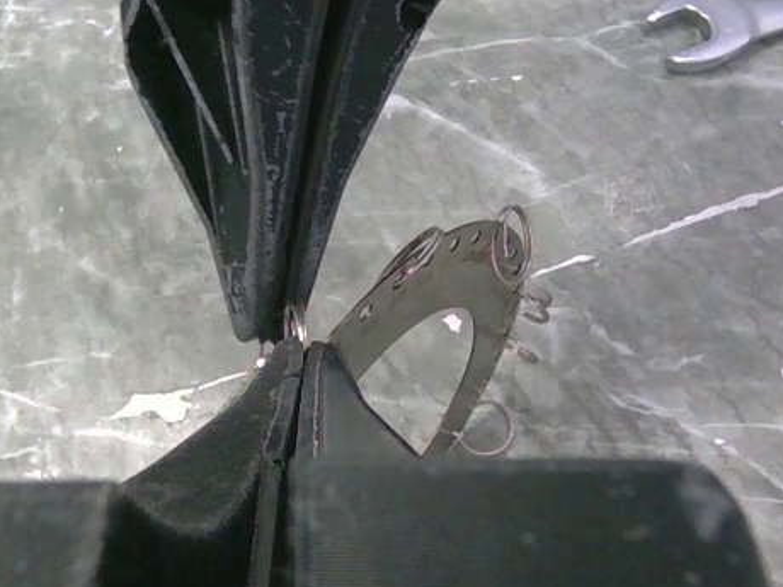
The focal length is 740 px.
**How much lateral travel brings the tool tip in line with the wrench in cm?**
18.0 cm right

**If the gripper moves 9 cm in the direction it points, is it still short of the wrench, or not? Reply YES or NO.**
YES

